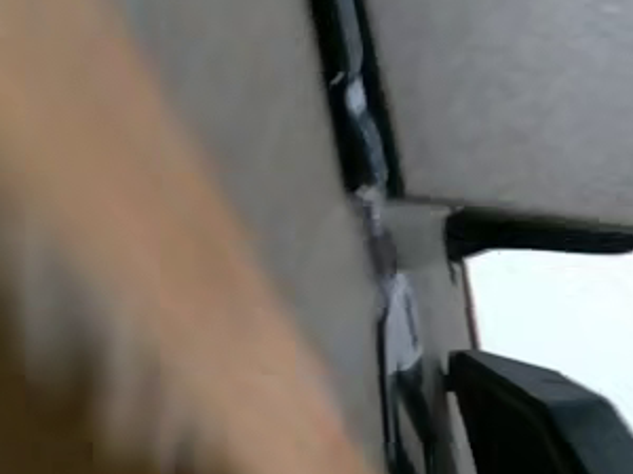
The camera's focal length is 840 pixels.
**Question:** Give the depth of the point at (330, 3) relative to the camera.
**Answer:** 8.2 centimeters

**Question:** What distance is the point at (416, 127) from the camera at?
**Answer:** 7.7 centimeters

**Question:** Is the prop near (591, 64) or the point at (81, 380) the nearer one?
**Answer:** the point at (81, 380)

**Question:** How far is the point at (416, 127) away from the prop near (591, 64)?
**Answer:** 2.7 centimeters

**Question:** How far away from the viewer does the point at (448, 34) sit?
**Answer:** 8.3 centimeters

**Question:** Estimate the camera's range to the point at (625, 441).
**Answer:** 7.3 centimeters

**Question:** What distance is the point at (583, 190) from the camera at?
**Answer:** 8.5 centimeters

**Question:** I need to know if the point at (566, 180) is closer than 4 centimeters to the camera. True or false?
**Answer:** false

